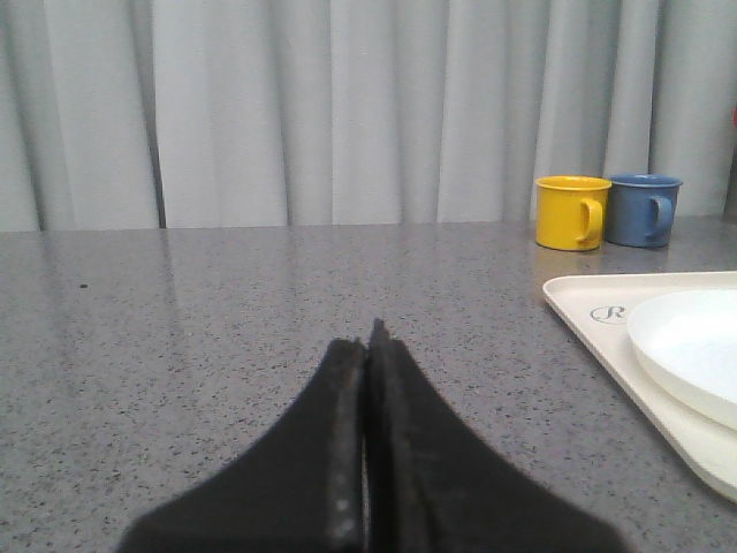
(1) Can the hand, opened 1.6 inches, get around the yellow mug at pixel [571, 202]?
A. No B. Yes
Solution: A.
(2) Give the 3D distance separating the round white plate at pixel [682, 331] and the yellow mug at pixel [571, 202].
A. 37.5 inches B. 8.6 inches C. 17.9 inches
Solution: B.
